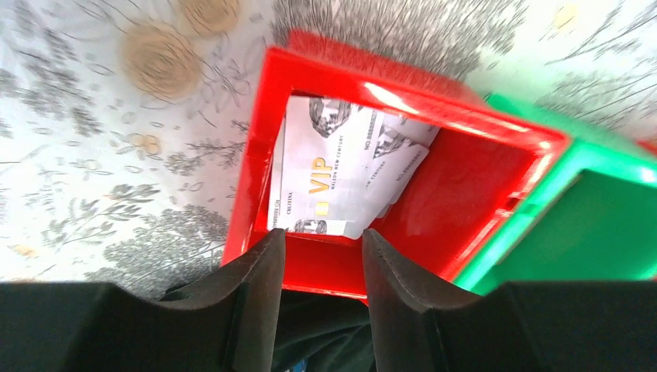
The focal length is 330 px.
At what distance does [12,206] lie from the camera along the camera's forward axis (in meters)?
0.22

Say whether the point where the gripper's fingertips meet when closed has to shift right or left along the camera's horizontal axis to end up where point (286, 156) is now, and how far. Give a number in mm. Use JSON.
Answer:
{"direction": "left", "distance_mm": 24}

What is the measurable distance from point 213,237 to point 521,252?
248mm

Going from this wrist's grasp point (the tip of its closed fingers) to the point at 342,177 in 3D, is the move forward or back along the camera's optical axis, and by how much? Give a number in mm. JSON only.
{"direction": "forward", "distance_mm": 62}

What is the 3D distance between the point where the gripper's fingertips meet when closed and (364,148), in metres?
0.07

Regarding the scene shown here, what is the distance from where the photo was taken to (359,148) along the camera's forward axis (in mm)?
200

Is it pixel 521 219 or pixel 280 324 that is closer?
pixel 521 219

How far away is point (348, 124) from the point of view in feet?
0.62

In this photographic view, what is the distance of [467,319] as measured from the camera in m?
0.04

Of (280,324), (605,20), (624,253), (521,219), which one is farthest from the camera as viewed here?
(280,324)

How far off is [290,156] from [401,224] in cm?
8.7

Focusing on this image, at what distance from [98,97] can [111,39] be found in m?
0.04

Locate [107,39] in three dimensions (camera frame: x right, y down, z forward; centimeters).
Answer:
(-11.0, -7.4, 16.3)

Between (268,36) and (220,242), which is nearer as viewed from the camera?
(268,36)

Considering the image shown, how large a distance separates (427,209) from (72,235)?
252 mm

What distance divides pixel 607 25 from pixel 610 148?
91mm

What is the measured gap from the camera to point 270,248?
0.371ft

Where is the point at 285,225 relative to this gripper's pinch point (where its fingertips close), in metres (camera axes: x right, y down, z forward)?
(-0.029, 0.006, 0.082)

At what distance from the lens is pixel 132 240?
25.0 centimetres

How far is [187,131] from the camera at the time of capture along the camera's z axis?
0.647 feet

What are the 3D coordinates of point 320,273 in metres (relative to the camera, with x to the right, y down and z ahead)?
(-0.007, 0.059, 0.235)

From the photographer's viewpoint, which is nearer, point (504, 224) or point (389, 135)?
point (504, 224)

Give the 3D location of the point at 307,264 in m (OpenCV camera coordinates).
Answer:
(-0.016, 0.053, 0.236)

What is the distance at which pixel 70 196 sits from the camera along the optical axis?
21.9 cm

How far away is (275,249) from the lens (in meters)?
0.12

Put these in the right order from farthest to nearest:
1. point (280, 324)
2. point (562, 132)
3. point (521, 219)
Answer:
point (280, 324)
point (521, 219)
point (562, 132)

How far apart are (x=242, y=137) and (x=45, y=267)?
203mm
